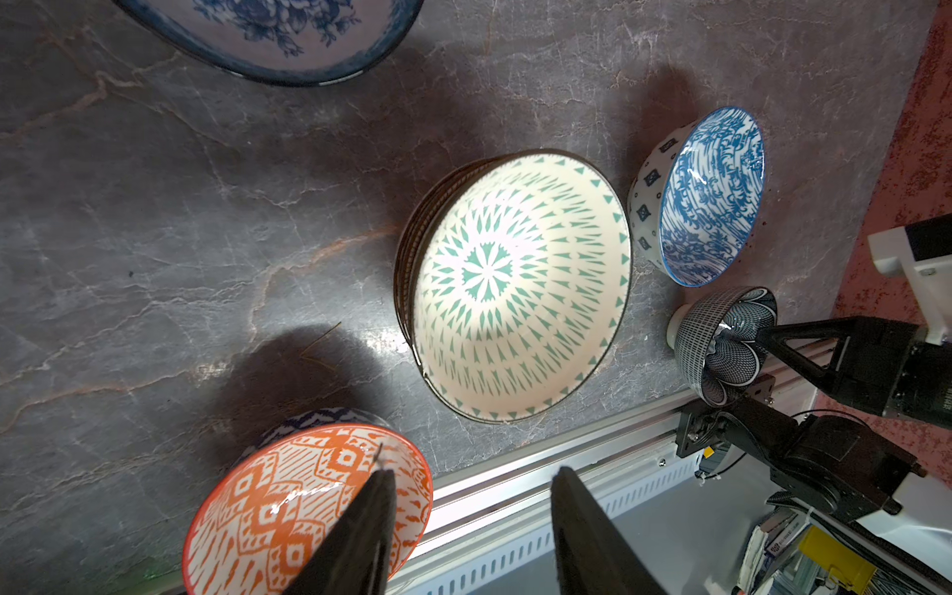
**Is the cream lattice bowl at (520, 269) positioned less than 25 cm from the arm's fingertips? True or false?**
True

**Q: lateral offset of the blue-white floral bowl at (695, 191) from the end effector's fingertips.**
Right by 19.3 cm

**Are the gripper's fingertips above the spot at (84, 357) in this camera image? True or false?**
False

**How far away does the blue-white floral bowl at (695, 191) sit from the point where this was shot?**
About 28.8 cm

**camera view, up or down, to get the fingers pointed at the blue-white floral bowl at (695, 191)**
Up

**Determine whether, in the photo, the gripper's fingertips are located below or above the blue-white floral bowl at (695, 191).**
Below

